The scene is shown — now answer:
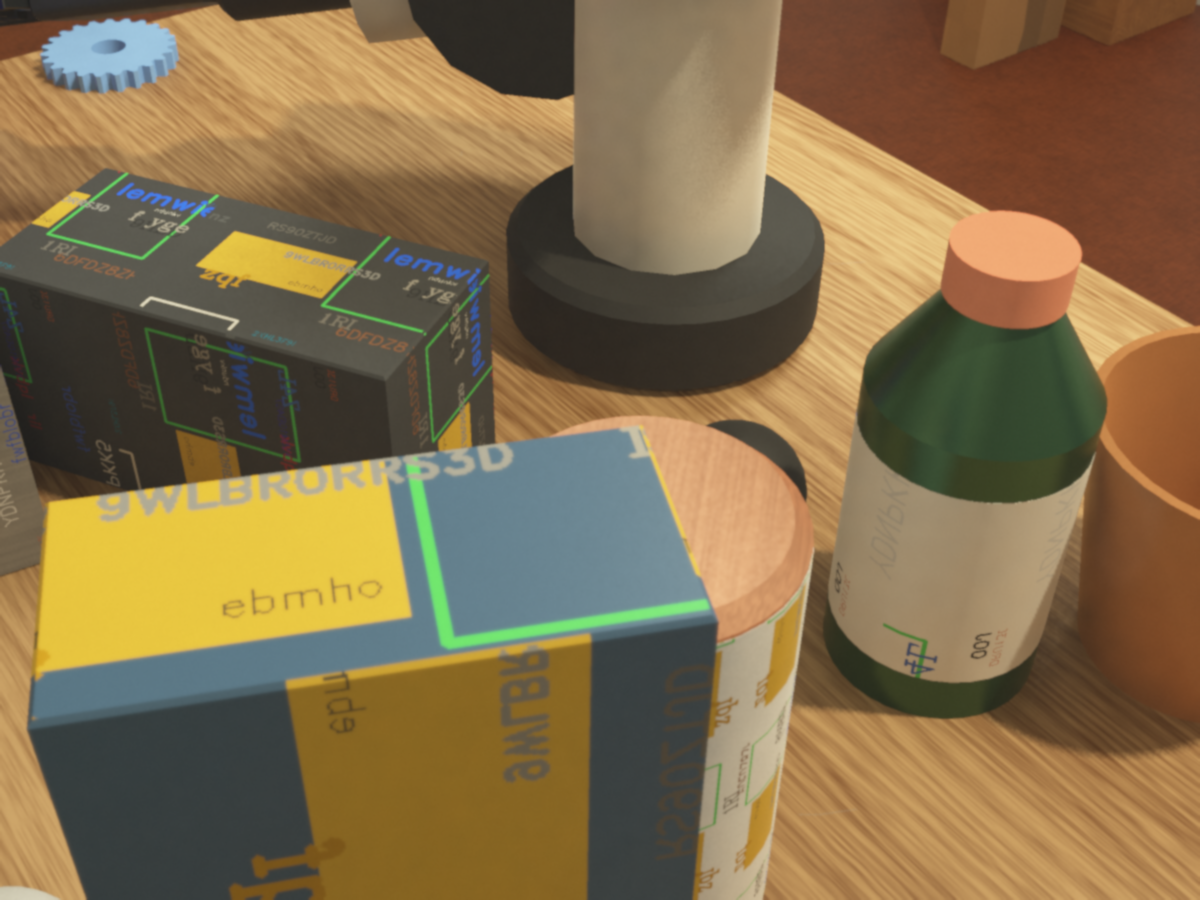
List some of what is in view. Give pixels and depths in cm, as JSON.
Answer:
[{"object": "bottle", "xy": [965, 476], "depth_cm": 35.8}]

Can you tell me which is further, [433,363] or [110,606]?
[433,363]

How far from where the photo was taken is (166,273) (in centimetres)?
44.0

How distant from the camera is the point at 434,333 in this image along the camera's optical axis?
0.425m

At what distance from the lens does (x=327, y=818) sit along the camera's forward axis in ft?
0.694

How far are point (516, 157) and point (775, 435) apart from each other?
0.251m

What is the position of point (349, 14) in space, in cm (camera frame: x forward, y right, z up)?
(75.3, -12.4, 21.6)

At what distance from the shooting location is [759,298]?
0.507 meters

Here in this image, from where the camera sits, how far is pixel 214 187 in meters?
0.623

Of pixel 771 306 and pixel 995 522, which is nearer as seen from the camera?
pixel 995 522

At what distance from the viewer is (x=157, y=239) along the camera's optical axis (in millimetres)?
453

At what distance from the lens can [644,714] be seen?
213 mm

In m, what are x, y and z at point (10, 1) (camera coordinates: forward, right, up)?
(0.502, -0.195, 0.148)

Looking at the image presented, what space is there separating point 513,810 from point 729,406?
0.309 m

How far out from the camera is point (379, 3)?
1.669 ft

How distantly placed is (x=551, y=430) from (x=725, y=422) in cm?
8.0

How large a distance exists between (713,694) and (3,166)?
1.547 ft

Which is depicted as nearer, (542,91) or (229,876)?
(229,876)
